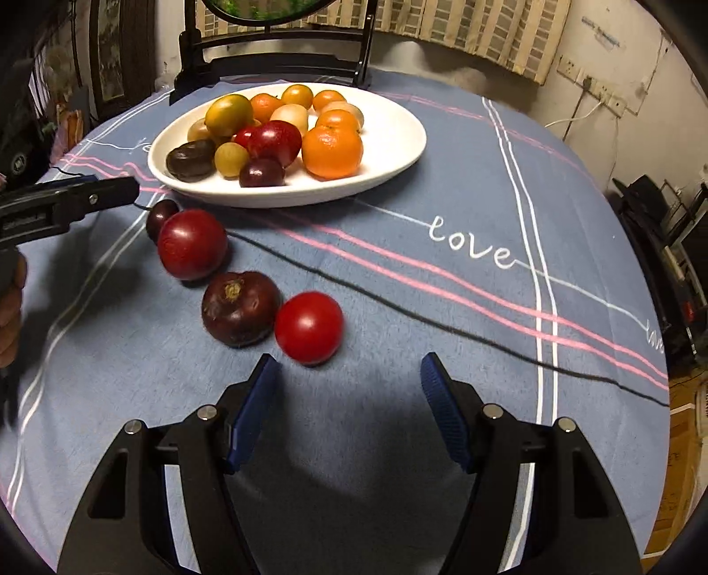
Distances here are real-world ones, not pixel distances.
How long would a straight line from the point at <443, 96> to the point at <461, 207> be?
About 32.2 centimeters.
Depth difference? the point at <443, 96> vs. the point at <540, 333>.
About 22.4 centimeters.
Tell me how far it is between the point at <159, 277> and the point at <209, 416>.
About 12.0 centimeters.
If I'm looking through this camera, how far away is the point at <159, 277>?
About 14.4 centimeters.
